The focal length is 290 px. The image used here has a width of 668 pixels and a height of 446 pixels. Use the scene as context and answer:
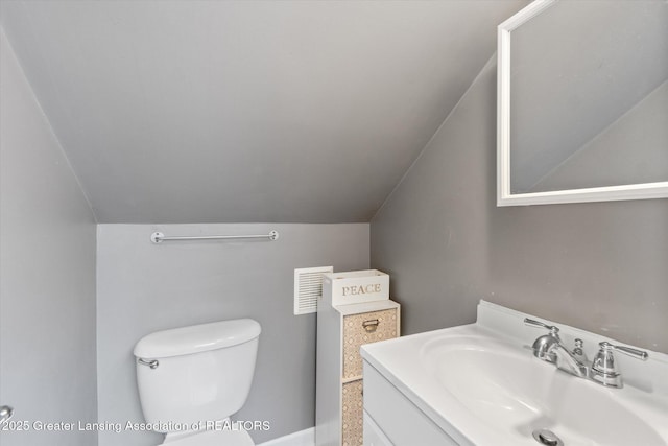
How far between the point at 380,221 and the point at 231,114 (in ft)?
3.34

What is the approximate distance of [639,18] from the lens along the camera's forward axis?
0.70 meters

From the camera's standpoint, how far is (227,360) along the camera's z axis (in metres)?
1.31

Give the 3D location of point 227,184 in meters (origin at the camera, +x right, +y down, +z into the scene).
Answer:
(-0.48, -0.17, 1.30)

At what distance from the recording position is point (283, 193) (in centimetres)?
143

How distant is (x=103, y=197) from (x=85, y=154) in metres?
0.22

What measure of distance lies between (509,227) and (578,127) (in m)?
0.34

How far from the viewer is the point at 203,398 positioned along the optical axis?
4.14ft

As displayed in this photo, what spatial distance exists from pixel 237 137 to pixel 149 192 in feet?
1.54

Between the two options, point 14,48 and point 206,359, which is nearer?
point 14,48

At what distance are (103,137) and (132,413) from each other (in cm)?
123

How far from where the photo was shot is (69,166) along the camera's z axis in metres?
1.06

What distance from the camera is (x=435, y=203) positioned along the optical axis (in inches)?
50.6

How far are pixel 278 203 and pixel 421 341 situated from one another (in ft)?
3.02

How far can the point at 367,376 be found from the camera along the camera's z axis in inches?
33.8

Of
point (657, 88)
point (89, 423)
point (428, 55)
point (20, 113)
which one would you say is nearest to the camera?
point (657, 88)

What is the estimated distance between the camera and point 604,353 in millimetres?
696

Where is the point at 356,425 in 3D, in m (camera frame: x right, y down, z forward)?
(0.11, 0.97, 1.38)

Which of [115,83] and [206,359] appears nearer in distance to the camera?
[115,83]

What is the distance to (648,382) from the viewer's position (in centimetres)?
66

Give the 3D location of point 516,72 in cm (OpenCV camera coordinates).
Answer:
(58, -48, 92)

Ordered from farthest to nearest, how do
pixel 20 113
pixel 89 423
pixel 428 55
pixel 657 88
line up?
pixel 89 423 > pixel 428 55 > pixel 20 113 > pixel 657 88

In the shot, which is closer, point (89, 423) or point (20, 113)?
point (20, 113)
